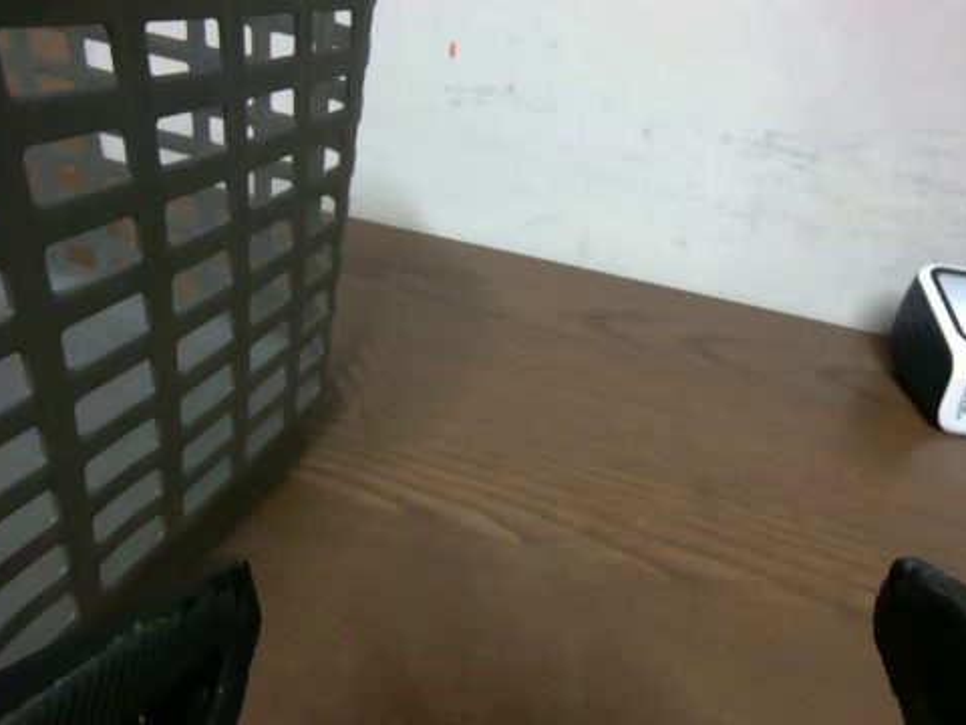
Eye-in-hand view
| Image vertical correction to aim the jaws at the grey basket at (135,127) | up |
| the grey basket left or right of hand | left |
